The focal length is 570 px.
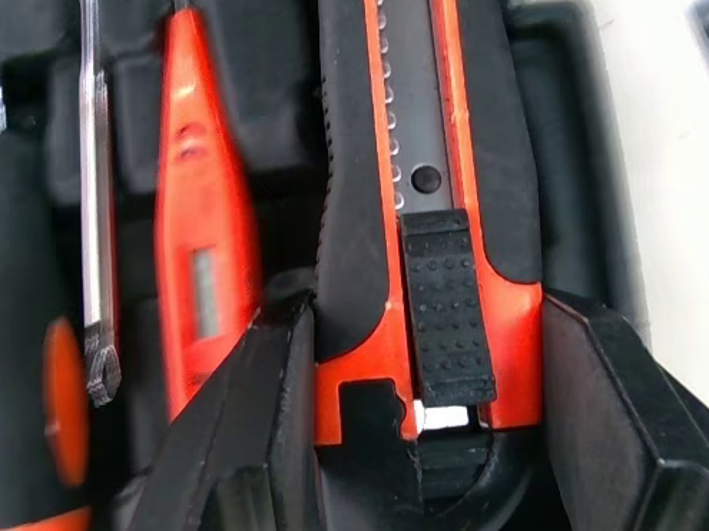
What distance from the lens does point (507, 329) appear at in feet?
0.311

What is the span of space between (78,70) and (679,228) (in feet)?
0.441

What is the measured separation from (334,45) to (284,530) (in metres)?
0.079

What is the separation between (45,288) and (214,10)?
0.064 m

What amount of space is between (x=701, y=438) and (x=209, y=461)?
0.177 ft

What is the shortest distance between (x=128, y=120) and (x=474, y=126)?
0.069 metres

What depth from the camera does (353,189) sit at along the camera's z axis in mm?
99

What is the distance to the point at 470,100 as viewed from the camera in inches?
3.83

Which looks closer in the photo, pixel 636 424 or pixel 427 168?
pixel 636 424

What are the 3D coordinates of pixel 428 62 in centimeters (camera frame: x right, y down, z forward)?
(1.3, -3.6, 10.1)

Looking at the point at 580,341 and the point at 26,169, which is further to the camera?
the point at 26,169

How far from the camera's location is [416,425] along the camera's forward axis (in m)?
0.090

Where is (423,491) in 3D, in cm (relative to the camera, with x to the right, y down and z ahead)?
(1.1, 3.6, 8.9)

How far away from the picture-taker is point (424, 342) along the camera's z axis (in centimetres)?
9.2

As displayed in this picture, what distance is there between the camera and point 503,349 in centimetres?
9.4

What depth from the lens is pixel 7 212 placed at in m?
0.109

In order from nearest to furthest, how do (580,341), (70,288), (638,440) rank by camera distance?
(638,440)
(580,341)
(70,288)

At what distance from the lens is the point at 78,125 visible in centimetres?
11.5

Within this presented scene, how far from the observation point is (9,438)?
97 millimetres

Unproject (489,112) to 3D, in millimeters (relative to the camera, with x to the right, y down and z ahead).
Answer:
(23, -26, 97)

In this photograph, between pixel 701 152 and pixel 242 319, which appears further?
pixel 701 152

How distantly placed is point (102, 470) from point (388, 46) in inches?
3.70

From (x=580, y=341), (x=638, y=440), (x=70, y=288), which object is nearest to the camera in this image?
(x=638, y=440)
